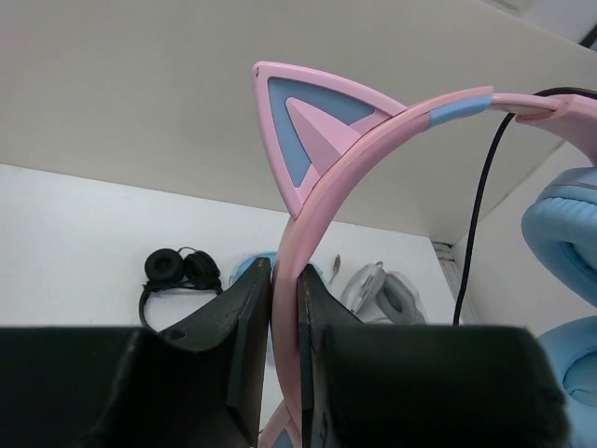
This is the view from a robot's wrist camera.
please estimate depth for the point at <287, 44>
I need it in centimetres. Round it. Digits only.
59
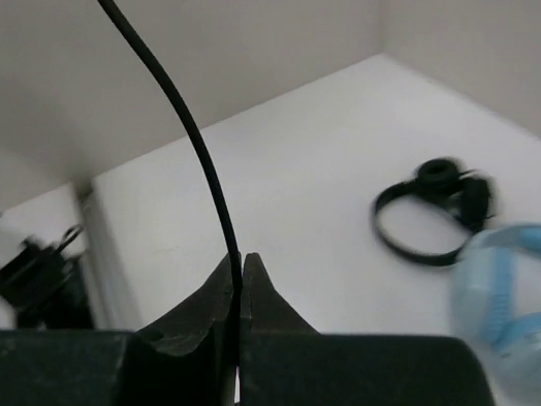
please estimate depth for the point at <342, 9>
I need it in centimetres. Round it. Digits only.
83
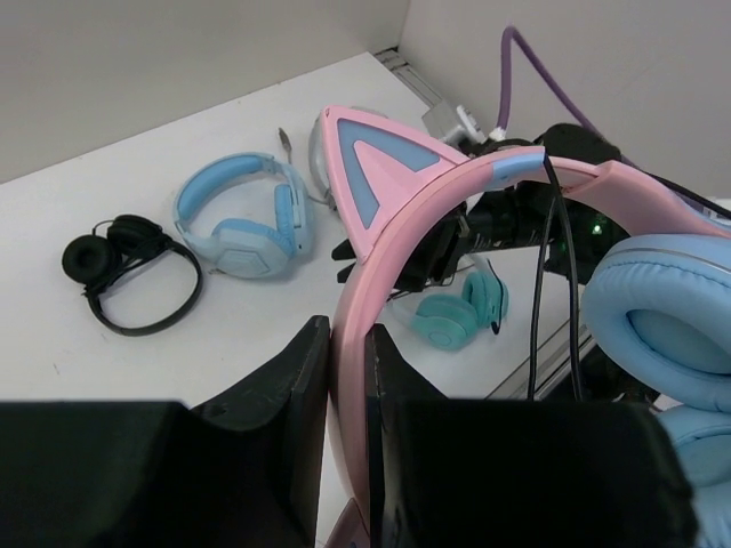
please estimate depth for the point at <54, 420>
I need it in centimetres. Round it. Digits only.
3
